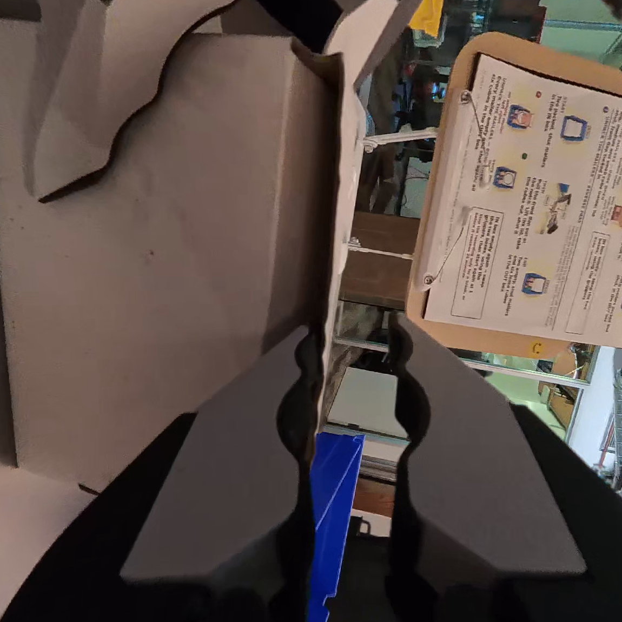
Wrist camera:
Out of the point at (251, 423) and the point at (401, 41), closest to the camera is the point at (251, 423).
The estimated distance from the point at (269, 491) to the point at (75, 159) is 11.0 centimeters.
The point at (52, 270) is at a depth of 15.6 centimeters.
